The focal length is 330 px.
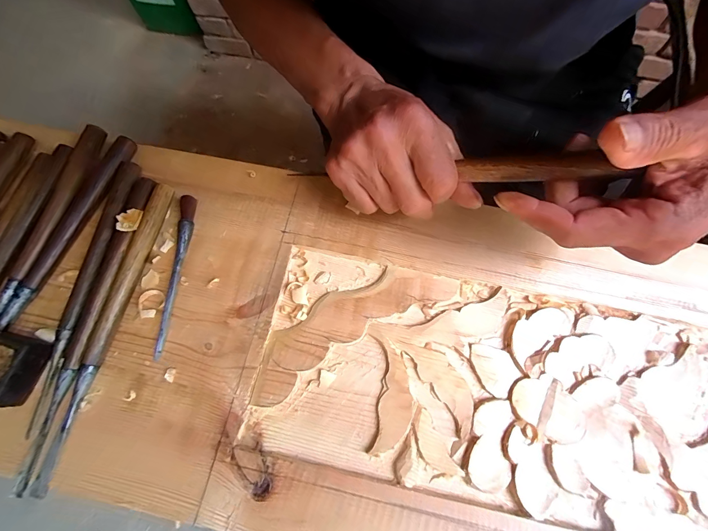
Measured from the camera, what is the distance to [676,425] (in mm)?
258

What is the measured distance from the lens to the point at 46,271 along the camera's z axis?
11.41 inches

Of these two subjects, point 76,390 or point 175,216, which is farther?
point 175,216

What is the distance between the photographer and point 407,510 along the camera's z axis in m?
0.234

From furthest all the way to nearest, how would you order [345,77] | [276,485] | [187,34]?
1. [187,34]
2. [345,77]
3. [276,485]

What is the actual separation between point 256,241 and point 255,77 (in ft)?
3.809

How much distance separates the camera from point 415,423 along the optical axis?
256 mm

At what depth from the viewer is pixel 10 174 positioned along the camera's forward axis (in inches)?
12.32

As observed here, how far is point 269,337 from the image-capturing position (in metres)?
0.281

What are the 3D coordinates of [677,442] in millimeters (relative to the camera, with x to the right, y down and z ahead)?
(246, 135, 251)

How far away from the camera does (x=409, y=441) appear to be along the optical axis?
253 mm

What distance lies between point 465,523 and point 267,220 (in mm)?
285

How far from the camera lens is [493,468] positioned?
0.804 ft

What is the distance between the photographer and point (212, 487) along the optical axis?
9.41 inches

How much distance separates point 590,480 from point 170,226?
0.401 m

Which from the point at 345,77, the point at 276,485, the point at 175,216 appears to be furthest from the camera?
the point at 175,216

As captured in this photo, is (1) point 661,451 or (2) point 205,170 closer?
(1) point 661,451

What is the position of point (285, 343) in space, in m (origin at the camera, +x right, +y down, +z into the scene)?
(-0.057, 0.065, 0.275)

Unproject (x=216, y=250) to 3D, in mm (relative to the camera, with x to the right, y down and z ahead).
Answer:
(-124, -14, 300)

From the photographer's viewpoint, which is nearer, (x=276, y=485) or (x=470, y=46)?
(x=276, y=485)

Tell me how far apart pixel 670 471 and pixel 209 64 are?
1523 mm

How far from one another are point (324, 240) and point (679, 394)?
0.318m

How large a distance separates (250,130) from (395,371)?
1102 mm
